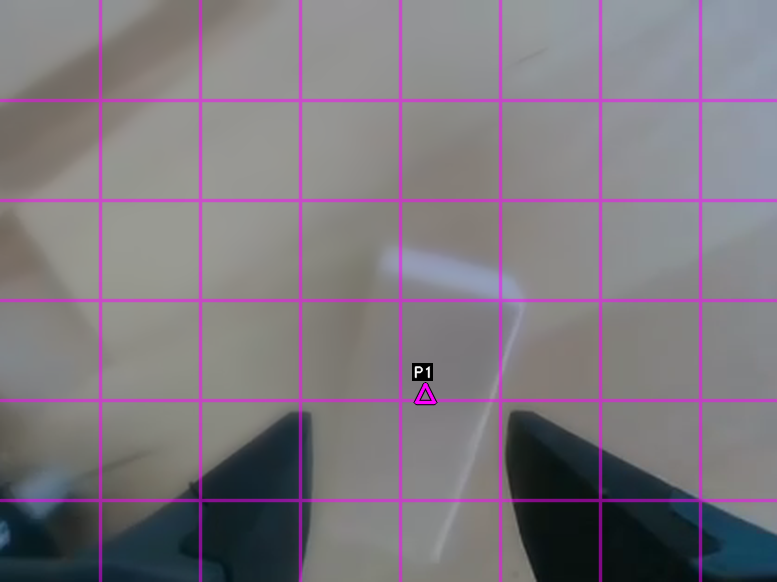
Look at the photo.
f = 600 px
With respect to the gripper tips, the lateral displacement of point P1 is 0.9 cm to the right.
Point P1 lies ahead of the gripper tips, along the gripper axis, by 3.5 cm.
